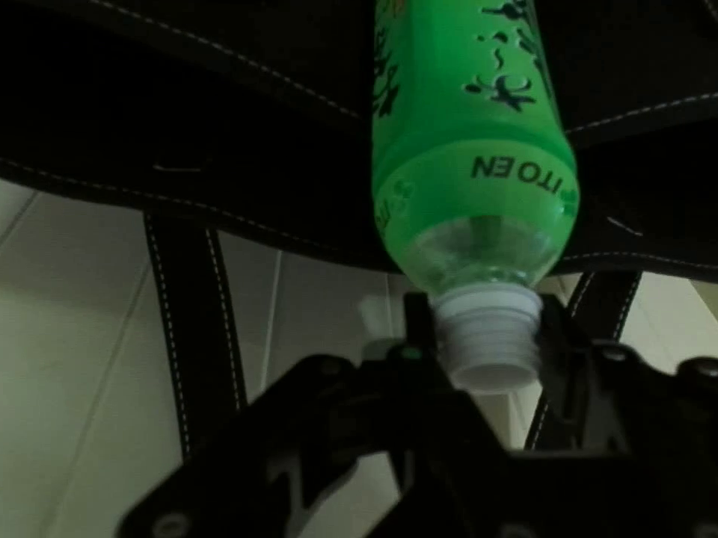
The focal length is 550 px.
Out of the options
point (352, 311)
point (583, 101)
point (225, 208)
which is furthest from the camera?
point (352, 311)

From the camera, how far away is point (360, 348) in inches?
14.20

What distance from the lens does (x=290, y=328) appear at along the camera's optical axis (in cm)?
35.7

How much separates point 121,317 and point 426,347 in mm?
250

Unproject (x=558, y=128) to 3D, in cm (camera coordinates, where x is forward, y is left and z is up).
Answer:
(16.2, -6.0, 4.2)

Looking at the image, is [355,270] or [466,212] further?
[355,270]

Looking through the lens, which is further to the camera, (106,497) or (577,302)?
(577,302)

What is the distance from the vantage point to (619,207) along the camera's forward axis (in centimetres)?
29.3

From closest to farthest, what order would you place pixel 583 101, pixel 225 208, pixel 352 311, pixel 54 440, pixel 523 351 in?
pixel 523 351 < pixel 583 101 < pixel 225 208 < pixel 54 440 < pixel 352 311

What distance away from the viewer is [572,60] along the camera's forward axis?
231 millimetres

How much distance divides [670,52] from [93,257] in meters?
0.334

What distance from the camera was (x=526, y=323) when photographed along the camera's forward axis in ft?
0.482

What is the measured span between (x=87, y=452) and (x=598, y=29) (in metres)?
0.303

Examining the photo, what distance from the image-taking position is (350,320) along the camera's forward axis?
14.87 inches

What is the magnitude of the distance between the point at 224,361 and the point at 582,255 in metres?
0.179

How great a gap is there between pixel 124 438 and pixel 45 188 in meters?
0.127

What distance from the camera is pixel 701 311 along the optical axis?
530 mm

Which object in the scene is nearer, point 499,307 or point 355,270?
point 499,307

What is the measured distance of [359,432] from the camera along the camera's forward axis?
11.8cm

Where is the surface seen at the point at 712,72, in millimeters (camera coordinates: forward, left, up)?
(205, -135, 75)

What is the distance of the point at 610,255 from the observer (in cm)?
26.9

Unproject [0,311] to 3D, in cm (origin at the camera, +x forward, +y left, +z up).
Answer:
(30.6, 19.5, -2.4)

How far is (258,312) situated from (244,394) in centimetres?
10.4
